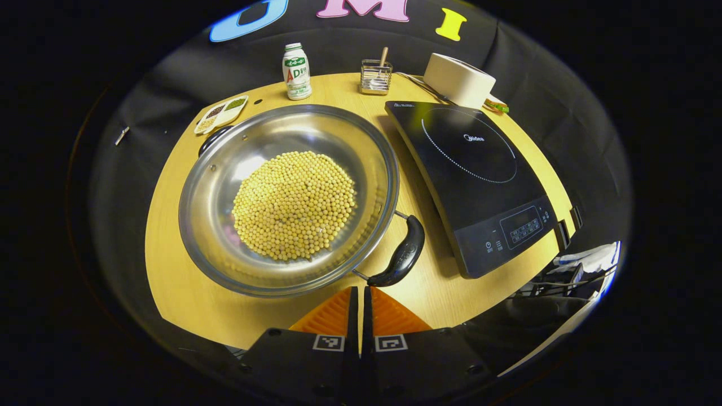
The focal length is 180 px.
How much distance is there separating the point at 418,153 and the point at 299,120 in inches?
7.33

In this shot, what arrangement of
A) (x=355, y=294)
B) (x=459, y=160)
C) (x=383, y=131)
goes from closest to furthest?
(x=355, y=294) → (x=459, y=160) → (x=383, y=131)

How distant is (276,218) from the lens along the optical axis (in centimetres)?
21.6

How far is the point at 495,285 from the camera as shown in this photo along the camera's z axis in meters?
0.20

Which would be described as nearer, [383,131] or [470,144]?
[470,144]

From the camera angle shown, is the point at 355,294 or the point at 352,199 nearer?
the point at 355,294

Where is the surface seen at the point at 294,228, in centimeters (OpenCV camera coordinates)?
(-8.2, 3.1, 21.2)

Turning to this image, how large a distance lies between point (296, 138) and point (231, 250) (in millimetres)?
206

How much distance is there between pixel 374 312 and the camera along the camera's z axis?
0.09 metres

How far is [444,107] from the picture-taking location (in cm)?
29.9

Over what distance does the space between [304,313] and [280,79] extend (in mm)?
806

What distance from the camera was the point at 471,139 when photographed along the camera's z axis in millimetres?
258

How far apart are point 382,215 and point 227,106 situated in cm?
59.0

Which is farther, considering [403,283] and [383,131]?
[383,131]

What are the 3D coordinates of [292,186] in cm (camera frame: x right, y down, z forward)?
(-9.5, -3.0, 23.7)

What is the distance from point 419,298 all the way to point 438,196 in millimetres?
149

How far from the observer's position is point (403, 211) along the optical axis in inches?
9.78

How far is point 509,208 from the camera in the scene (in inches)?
7.92

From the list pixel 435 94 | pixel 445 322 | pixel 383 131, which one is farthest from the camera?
pixel 435 94

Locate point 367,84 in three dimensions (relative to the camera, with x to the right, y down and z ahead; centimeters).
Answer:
(1.8, -36.3, 37.5)

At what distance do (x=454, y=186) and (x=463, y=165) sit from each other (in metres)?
0.05

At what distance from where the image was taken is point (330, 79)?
0.45 m

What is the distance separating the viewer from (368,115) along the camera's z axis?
1.159 feet
